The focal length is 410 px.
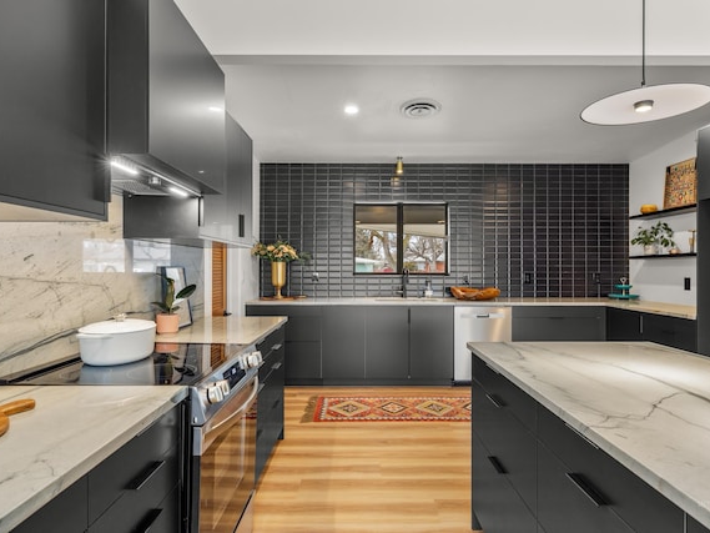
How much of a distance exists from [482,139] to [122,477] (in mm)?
3712

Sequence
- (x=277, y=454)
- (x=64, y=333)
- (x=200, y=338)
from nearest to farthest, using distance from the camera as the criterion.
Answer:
(x=64, y=333)
(x=200, y=338)
(x=277, y=454)

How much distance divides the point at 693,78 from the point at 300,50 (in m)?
2.49

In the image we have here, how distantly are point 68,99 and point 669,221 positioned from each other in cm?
480

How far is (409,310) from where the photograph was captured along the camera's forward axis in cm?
408

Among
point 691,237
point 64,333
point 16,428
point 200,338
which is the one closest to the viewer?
point 16,428

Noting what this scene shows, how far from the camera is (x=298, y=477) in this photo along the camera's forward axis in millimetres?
2361

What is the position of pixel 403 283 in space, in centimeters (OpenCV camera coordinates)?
(55, 20, 460)

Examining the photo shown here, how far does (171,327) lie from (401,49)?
6.75 feet

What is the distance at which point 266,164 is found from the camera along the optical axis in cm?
466

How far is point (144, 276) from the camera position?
2.30 meters

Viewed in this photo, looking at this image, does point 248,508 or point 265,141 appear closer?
point 248,508

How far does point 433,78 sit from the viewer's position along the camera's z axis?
2.62 meters

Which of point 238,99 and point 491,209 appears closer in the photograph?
point 238,99

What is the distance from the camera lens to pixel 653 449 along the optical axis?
2.54 feet

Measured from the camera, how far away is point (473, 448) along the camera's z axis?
188cm

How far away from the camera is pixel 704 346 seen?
245cm

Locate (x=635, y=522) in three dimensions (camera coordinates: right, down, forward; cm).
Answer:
(55, 50, 79)

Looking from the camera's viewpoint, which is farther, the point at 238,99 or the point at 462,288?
the point at 462,288

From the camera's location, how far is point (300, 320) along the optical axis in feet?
13.4

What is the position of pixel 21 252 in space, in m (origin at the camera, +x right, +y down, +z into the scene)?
(-1.18, -0.05, 1.48)

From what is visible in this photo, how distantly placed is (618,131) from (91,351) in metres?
4.14

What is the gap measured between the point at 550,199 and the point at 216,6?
12.8 ft
